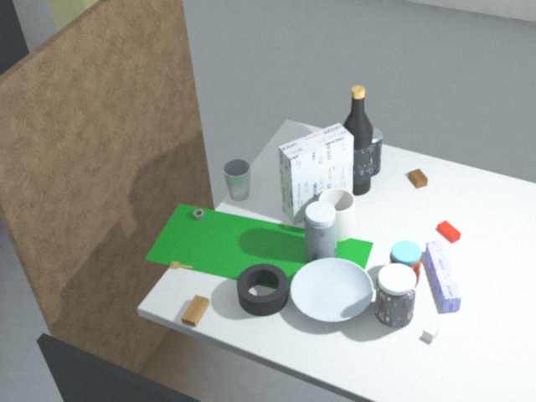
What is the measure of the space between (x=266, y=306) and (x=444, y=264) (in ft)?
1.33

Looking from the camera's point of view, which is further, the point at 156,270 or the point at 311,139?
the point at 156,270

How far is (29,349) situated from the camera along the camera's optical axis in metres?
2.56

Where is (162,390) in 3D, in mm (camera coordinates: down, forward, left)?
(331, 1318, 185)

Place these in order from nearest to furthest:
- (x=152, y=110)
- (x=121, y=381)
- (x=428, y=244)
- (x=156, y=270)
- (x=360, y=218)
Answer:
1. (x=121, y=381)
2. (x=428, y=244)
3. (x=360, y=218)
4. (x=152, y=110)
5. (x=156, y=270)

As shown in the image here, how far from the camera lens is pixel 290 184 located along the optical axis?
5.848 feet

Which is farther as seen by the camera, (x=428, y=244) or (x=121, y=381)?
(x=428, y=244)

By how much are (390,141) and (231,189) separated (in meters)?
1.50

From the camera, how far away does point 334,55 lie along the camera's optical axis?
3773 mm

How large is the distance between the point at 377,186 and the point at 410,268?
36.4 cm

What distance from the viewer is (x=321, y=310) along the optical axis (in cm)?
165.7

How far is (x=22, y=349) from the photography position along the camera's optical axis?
2.56m

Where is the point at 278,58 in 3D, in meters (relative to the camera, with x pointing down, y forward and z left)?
(-0.715, 3.789, -0.052)

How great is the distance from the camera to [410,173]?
193.8 cm

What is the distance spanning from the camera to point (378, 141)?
6.224ft

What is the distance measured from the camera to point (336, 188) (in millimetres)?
1854

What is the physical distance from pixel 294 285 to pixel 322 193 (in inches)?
9.60

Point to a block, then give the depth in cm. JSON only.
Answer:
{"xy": [418, 178], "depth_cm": 192.2}
